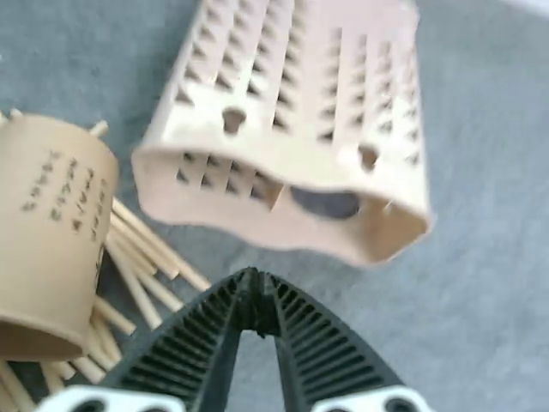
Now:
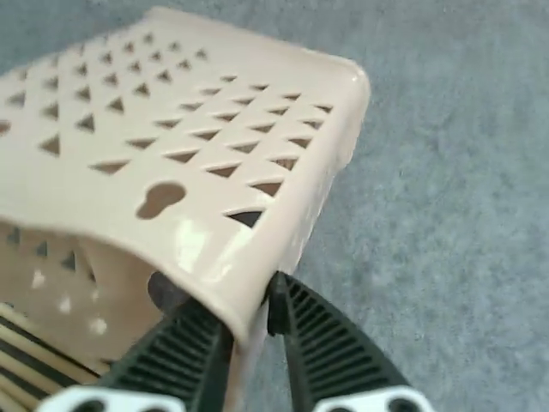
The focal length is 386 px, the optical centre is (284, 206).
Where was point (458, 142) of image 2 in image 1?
[474, 145]
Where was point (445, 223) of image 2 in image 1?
[449, 206]
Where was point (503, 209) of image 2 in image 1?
[499, 209]
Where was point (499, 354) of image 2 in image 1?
[470, 317]
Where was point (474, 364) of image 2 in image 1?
[449, 319]
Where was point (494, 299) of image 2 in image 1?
[475, 275]
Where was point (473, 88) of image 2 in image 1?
[496, 107]
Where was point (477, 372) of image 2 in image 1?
[450, 325]
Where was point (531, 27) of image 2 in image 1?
out of view
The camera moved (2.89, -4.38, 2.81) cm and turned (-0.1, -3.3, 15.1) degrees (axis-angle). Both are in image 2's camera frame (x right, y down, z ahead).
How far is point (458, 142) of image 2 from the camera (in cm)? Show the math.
Same point in image 1: (474, 145)
Lens distortion: small
With the camera's turn undone = (474, 145) rotated by (0.1, 3.3, -15.1) degrees = (479, 91)
Parallax in y = 91 - 142 = -51 px
Pixels from centre = 91 - 206 = -115 px
Depth = (focal length × move down - pixels from centre × move ahead) / parallax = (386 × (-4.38) - (-115) × 2.81) / (-51) = (-1690.68 - (-323.15)) / (-51) = -1367.53 / (-51) = 26.8 cm
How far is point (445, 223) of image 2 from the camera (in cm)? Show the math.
Same point in image 1: (449, 206)
Lens distortion: small
With the camera's turn undone = (449, 206) rotated by (0.1, 3.3, -15.1) degrees = (470, 158)
Parallax in y = 158 - 223 = -65 px
Pixels from centre = 158 - 206 = -48 px
Depth = (focal length × move down - pixels from centre × move ahead) / parallax = (386 × (-4.38) - (-48) × 2.81) / (-65) = (-1690.68 - (-134.88)) / (-65) = -1555.8 / (-65) = 23.9 cm
